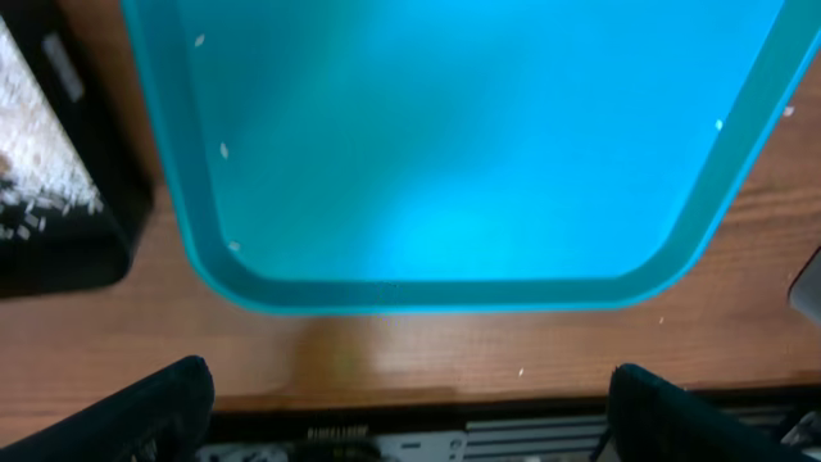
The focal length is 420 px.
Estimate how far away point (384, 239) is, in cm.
24.5
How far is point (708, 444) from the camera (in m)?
0.065
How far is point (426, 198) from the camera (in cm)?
23.2
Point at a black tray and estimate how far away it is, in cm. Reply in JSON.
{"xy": [77, 244], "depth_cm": 22.1}
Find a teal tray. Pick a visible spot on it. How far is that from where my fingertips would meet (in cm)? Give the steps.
Where the fingertips would meet: pixel (407, 379), depth ≈ 9.5 cm
Teal tray: pixel (449, 154), depth ≈ 21.9 cm
Forward = object depth − fingertip depth = 21.9 − 9.5 = 12.4 cm
Right of the fingertips ≈ 2.1 cm
Down from the fingertips ≈ -7.4 cm
Total distance = √(forward² + right² + down²) = √(12.4² + 2.1² + (-7.4)²) = 14.6 cm
